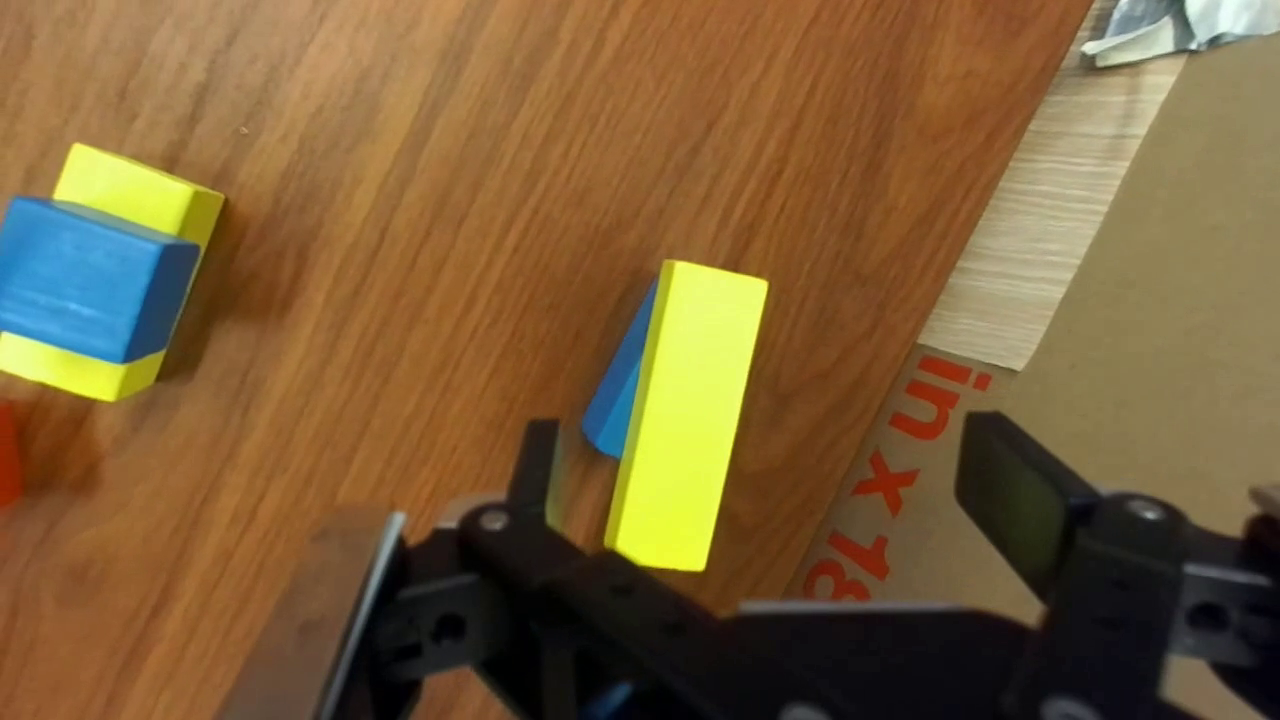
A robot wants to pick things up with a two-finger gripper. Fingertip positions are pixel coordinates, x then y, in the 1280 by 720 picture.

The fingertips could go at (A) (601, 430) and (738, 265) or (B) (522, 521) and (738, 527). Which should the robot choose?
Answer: B

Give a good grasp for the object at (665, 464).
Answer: [[587, 511], [700, 244]]

